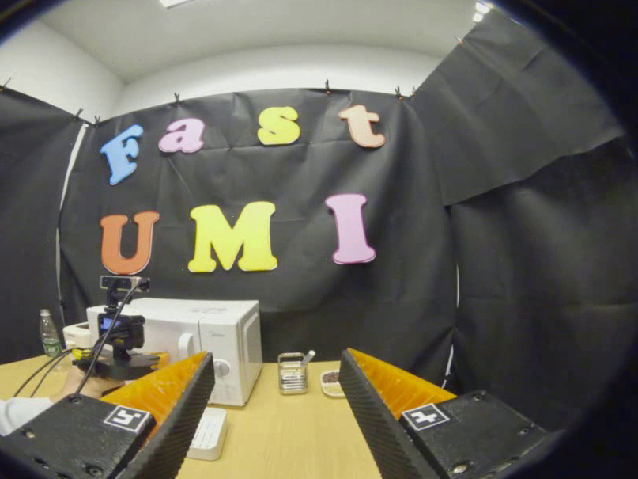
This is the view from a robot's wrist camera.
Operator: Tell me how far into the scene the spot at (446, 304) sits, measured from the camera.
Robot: 36.4 inches
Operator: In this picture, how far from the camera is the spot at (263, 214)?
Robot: 39.3 inches
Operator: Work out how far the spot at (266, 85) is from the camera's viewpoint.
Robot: 48.8 inches
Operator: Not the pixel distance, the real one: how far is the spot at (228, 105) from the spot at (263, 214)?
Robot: 28.0 inches
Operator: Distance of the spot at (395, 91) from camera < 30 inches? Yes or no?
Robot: No
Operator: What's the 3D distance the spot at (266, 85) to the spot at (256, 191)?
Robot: 33.7 inches
